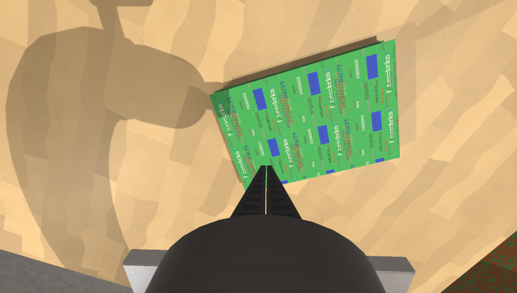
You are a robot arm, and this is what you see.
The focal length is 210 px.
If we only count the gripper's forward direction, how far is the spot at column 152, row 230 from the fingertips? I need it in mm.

About 107 mm.

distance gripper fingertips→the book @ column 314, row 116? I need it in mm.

About 105 mm.

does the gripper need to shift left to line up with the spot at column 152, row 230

Yep.

